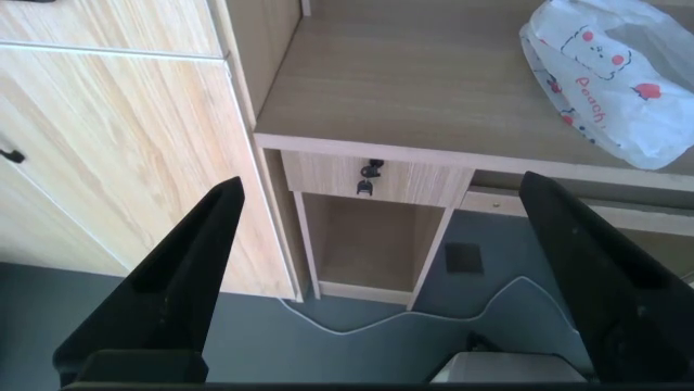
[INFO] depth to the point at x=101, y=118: 49.9 cm
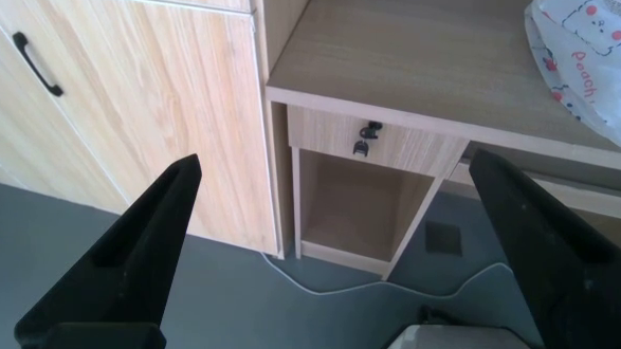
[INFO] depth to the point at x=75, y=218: 130.6 cm
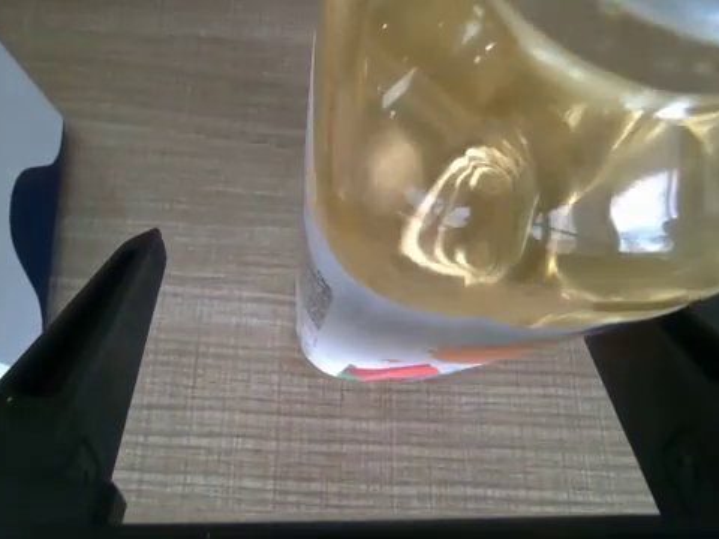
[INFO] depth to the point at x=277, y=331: 17.6 cm
